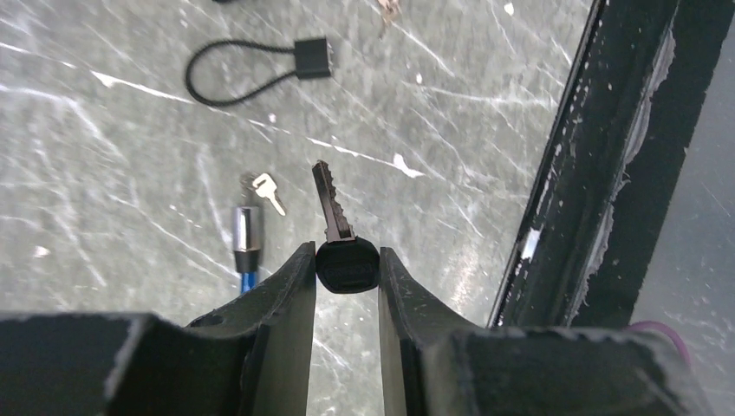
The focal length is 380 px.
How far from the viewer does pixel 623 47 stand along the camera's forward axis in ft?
1.138

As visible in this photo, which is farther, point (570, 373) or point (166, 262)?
point (166, 262)

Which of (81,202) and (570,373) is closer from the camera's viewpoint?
(570,373)

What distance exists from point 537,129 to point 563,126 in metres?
0.025

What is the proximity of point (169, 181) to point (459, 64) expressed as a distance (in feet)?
0.973

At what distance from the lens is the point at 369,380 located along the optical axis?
0.362 metres

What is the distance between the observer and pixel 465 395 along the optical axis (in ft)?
0.113

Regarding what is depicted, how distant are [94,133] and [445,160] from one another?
1.102 feet

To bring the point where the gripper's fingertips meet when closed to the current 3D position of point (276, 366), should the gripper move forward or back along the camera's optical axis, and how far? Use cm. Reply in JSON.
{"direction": "back", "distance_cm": 7.7}

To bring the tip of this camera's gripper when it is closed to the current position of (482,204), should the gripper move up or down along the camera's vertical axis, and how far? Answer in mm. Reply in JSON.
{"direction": "up", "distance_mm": 23}

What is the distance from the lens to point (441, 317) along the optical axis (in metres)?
0.080

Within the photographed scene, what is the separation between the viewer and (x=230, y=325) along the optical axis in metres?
0.072

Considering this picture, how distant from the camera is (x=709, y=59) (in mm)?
344

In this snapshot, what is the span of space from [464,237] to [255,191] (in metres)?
0.203

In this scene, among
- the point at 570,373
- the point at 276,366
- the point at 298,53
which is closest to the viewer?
the point at 570,373

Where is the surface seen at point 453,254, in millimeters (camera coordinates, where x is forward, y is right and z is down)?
(357, 83, 42)

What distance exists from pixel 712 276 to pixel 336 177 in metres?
0.369

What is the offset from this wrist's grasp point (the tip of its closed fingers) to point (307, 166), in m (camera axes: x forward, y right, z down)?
(0.205, -0.050, -0.059)

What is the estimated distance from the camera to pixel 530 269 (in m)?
0.356

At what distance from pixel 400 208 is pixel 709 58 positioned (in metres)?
0.318

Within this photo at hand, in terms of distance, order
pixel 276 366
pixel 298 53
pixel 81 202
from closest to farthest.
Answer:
1. pixel 276 366
2. pixel 298 53
3. pixel 81 202

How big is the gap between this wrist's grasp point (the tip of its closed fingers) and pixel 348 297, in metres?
0.220

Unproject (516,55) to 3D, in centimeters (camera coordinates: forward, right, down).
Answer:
(34.9, 14.0, -14.5)

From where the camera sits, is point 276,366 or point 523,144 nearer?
point 276,366

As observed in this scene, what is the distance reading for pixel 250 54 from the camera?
1.150ft

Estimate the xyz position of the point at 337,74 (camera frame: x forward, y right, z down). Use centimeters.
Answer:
(35.1, -2.7, -12.8)

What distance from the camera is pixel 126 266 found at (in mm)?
359
